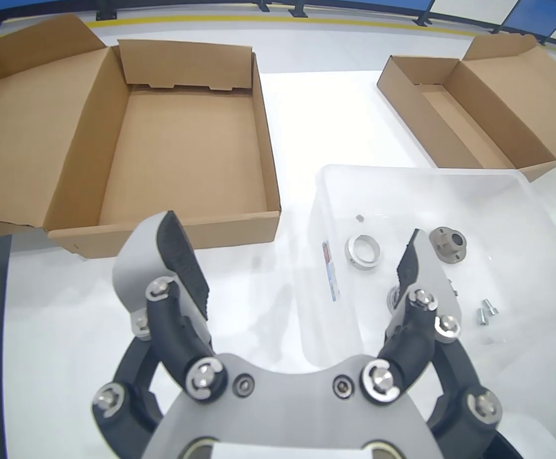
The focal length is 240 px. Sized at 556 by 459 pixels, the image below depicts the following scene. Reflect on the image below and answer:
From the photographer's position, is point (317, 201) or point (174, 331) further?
point (317, 201)

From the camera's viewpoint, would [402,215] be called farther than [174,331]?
Yes

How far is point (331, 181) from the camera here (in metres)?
0.269

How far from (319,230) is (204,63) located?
0.334 metres

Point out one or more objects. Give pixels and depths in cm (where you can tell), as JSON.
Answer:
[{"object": "flanged hub", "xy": [447, 239], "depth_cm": 32.0}, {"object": "silver ring", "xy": [364, 250]}, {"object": "clear plastic tray", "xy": [416, 171]}, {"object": "open cardboard box", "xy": [186, 150], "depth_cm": 35.3}]

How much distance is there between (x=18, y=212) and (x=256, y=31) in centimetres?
175.9

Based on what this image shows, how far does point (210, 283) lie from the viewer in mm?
277

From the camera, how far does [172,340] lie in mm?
71

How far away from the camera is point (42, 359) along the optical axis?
0.724ft

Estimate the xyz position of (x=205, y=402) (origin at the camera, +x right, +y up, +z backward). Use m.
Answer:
(-0.018, -0.043, -0.060)

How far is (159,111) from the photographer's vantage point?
382 mm

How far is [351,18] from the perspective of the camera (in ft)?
5.740

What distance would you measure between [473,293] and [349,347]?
0.756 feet

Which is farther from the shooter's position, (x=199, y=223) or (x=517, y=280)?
(x=517, y=280)

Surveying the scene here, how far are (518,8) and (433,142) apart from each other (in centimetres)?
325.4

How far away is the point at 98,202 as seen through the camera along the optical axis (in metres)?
0.288

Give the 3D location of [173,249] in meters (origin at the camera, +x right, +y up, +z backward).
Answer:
(-0.042, -0.008, -0.096)

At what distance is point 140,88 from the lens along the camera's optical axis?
398mm
